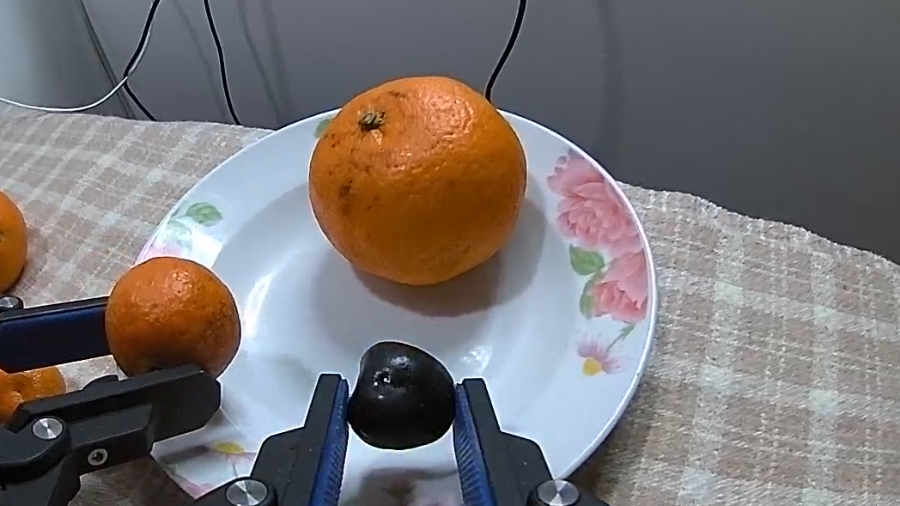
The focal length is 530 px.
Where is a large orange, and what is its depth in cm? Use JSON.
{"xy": [417, 172], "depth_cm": 15.0}
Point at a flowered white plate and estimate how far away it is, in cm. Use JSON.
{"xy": [551, 319], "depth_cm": 16.1}
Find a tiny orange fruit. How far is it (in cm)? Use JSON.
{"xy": [169, 311], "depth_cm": 12.6}
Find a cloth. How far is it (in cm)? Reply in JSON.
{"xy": [785, 423], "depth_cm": 13.4}
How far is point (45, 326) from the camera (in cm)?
12.8
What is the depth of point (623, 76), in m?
0.318
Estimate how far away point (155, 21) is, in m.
0.448
